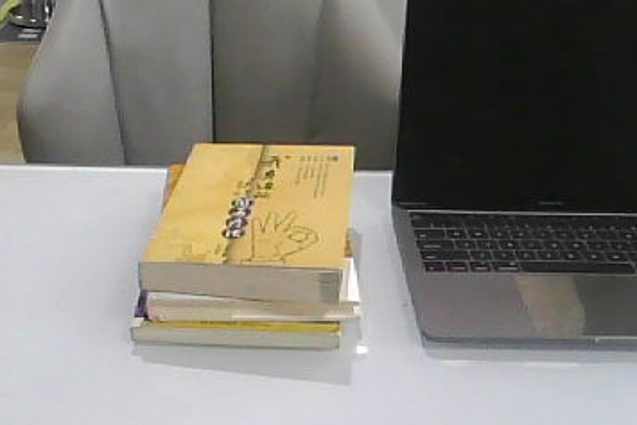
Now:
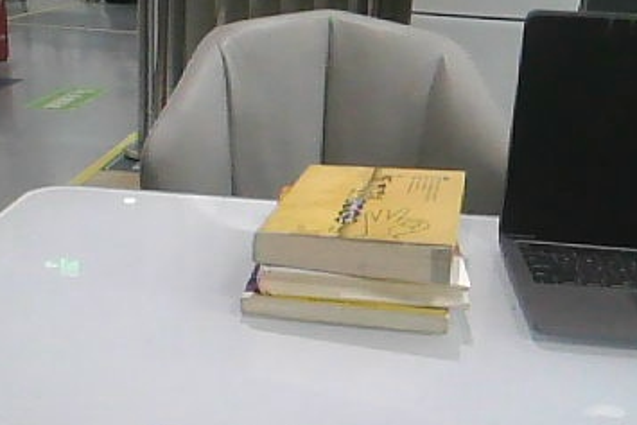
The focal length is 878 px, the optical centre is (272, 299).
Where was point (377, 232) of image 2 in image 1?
[264, 252]
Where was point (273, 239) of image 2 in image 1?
[158, 268]
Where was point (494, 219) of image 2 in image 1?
[386, 177]
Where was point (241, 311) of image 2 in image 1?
[132, 339]
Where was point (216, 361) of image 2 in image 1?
[108, 411]
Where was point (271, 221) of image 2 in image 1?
[156, 239]
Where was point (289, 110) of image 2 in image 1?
[174, 40]
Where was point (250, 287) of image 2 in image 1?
[139, 313]
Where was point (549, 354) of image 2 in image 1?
[439, 365]
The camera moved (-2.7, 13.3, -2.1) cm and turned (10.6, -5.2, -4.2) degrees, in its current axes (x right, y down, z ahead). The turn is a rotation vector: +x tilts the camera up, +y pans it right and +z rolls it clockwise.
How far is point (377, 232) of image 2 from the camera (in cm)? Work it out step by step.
Same point in image 1: (264, 252)
Lens distortion: small
With the camera's turn undone = (264, 252) rotated by (-10.6, 5.2, 4.2) degrees = (342, 418)
Shift in y = 418 - 232 = 186 px
Pixels from centre = 418 - 299 = 119 px
Depth = (focal length · move down - pixels from centre · move ahead) / shift = (878 · 13.3 - 119 · (-2.1)) / 186 = (11677.4 - (-249.9)) / 186 = 11927.3 / 186 = 64.1 cm
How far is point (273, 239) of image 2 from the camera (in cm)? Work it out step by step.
Same point in image 1: (158, 268)
Lens distortion: small
With the camera's turn undone = (158, 268) rotated by (-10.6, 5.2, 4.2) degrees = (234, 426)
Shift in y = 426 - 239 = 187 px
Pixels from centre = 426 - 299 = 127 px
Depth = (focal length · move down - pixels from centre · move ahead) / shift = (878 · 13.3 - 127 · (-2.1)) / 187 = (11677.4 - (-266.7)) / 187 = 11944.1 / 187 = 63.9 cm
